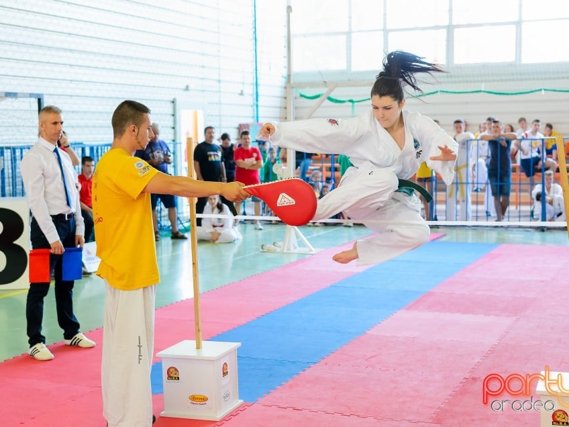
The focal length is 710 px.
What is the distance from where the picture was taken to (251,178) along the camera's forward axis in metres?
11.6

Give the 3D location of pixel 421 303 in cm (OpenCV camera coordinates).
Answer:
(128, 84, 670)

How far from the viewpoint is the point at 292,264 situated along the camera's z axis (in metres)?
8.95

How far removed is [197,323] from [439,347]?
6.59 feet

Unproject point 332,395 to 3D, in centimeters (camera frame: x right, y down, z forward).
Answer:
(28, 108, 425)

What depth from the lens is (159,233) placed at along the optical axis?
11.3m

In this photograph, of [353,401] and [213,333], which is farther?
[213,333]

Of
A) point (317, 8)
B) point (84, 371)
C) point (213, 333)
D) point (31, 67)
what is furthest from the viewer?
point (317, 8)

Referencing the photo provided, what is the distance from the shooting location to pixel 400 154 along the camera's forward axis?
170 inches

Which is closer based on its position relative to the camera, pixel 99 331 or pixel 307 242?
pixel 99 331

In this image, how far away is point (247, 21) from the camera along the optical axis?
15800 millimetres

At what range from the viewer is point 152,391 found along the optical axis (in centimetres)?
447

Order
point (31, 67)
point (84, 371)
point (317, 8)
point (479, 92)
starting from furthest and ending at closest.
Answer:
point (317, 8) → point (479, 92) → point (31, 67) → point (84, 371)

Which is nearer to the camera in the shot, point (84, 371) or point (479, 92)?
point (84, 371)

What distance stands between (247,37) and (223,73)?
141cm

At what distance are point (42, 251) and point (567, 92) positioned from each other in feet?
42.8

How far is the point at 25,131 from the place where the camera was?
9486 millimetres

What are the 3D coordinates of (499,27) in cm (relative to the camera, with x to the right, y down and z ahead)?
(492, -426, 1643)

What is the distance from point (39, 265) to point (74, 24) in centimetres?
647

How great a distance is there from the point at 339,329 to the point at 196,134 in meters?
8.88

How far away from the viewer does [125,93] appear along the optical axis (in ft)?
38.4

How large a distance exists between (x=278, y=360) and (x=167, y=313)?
5.69ft

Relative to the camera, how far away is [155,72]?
1252 cm
